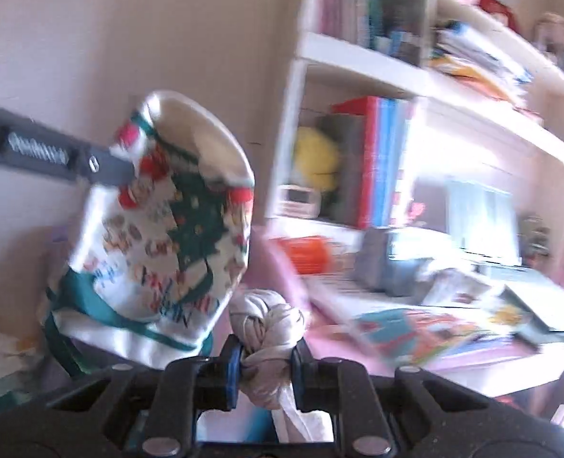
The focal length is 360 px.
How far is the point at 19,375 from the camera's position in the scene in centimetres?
64.6

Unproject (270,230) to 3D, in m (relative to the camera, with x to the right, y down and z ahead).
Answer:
(-0.023, 0.002, 0.693)

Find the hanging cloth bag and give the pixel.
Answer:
(175, 222)

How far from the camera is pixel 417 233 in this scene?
0.58 metres

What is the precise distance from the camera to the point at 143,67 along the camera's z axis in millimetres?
767

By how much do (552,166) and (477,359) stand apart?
106.7 cm

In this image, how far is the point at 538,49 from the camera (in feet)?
3.02

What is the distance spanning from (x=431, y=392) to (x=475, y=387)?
519 millimetres

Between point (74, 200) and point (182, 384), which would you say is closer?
point (182, 384)

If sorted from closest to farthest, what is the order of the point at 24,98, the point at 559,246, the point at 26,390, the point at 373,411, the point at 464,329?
the point at 373,411
the point at 464,329
the point at 26,390
the point at 24,98
the point at 559,246

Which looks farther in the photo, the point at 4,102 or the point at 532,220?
the point at 532,220

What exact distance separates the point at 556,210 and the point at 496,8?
2.471 feet

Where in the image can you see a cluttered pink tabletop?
[371, 361]

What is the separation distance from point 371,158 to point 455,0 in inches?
20.23

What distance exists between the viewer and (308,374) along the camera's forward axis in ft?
0.31

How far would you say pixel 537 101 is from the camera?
41.48 inches

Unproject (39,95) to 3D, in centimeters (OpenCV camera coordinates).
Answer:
(-60.3, -35.6, 70.4)

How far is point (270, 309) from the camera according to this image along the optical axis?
0.13 meters

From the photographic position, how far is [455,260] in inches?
21.19
